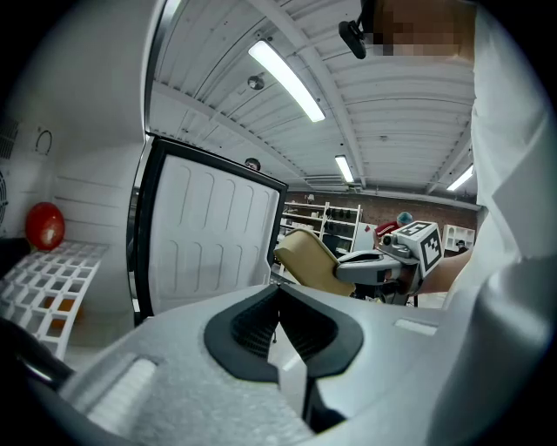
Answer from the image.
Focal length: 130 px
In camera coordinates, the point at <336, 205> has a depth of 4.2 m.
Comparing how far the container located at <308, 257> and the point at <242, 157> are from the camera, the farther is the point at <242, 157>.
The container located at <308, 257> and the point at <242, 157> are 4.3 m apart.
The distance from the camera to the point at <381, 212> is 3.4 m.
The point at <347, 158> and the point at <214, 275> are 3.5 m apart.
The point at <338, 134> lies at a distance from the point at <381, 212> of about 2.7 m.
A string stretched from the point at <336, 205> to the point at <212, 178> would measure 4.4 m.
